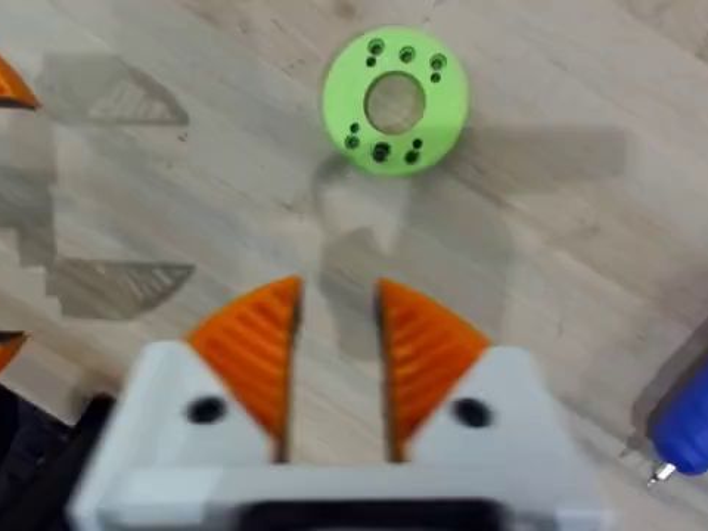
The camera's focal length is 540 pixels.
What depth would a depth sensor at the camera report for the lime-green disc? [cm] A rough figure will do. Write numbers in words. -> Thirty-four centimetres
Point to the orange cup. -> Can't see any orange cup
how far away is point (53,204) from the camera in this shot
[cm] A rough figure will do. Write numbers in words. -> Thirty-seven centimetres
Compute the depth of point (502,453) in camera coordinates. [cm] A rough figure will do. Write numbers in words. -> Eleven centimetres
